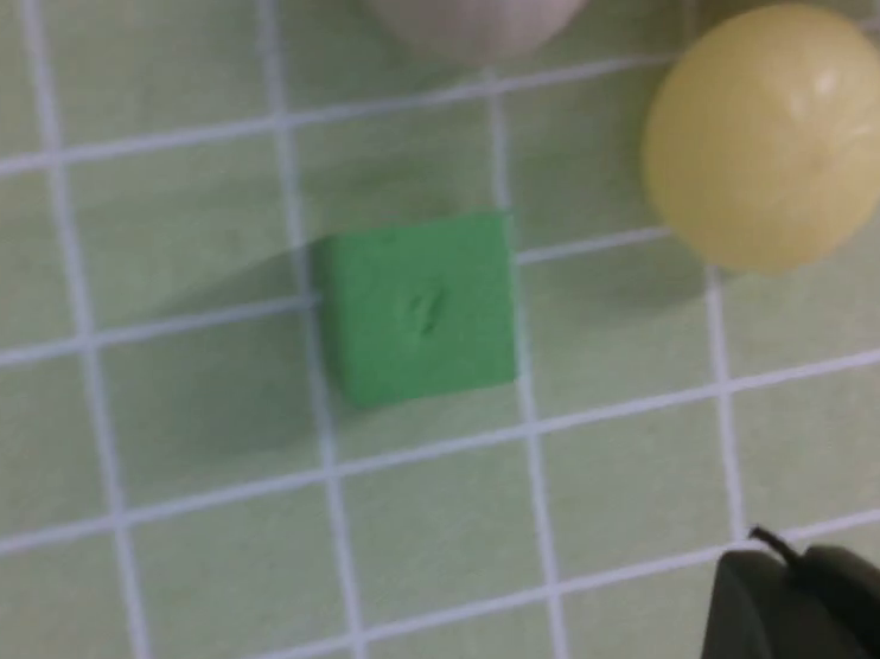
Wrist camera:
Q1. If we cropped this photo down to only its left half, would the yellow bun still be in it?
A1. no

Q2. For someone facing the lens head-on, which arm, right or left, could reach the yellow bun without crossing their body?
A2. left

